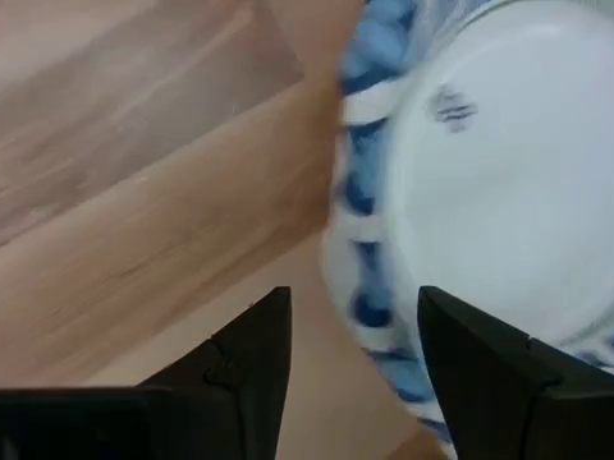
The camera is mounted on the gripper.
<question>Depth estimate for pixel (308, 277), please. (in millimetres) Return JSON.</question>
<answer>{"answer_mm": 156}</answer>
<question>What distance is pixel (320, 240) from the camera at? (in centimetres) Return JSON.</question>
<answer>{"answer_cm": 15.6}</answer>
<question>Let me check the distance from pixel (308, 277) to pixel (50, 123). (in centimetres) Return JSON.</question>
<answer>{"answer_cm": 9.8}</answer>
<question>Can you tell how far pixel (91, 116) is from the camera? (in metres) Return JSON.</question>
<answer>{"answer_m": 0.130}</answer>
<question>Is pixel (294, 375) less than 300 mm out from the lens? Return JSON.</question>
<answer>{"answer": true}</answer>
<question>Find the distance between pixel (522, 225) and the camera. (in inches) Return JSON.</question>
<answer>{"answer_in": 6.0}</answer>
